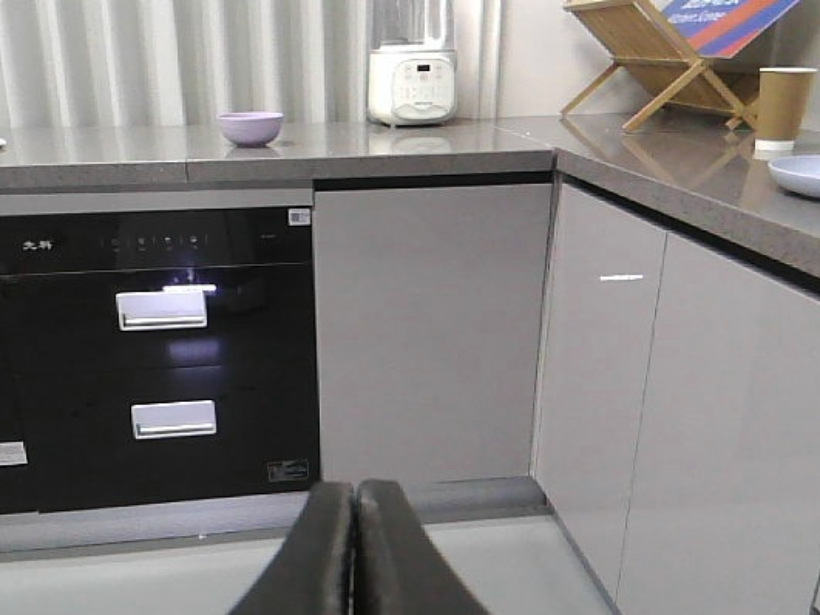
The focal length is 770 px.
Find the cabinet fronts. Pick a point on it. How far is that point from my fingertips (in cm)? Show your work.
Where the fingertips would meet: at (358, 537), depth ≈ 12.0 cm
Cabinet fronts: at (428, 325), depth ≈ 154.5 cm
Ahead = object depth − fingertip depth = 154.5 − 12.0 = 142.5 cm
Right of the fingertips ≈ 14.3 cm
Down from the fingertips ≈ -7.2 cm
Distance = √(ahead² + right² + down²) = √(142.5² + 14.3² + (-7.2)²) = 143.4 cm
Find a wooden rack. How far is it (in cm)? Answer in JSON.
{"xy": [643, 64], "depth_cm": 176.4}
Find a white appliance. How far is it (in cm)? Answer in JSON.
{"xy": [411, 70], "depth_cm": 174.8}
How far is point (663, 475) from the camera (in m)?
1.109
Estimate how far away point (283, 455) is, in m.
1.619
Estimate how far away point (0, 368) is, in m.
1.471
